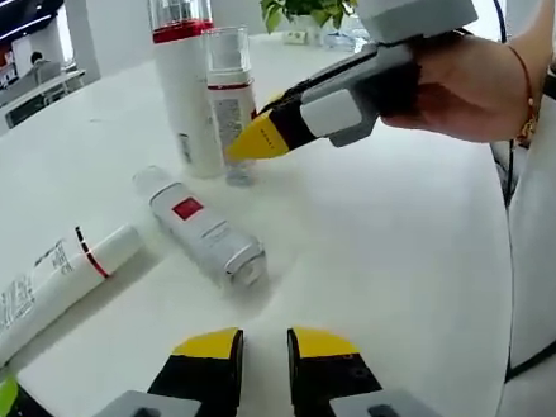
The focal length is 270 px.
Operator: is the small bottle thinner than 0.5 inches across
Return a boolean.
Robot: false
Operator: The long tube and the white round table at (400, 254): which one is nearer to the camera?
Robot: the long tube
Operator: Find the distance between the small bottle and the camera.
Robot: 5.6 inches
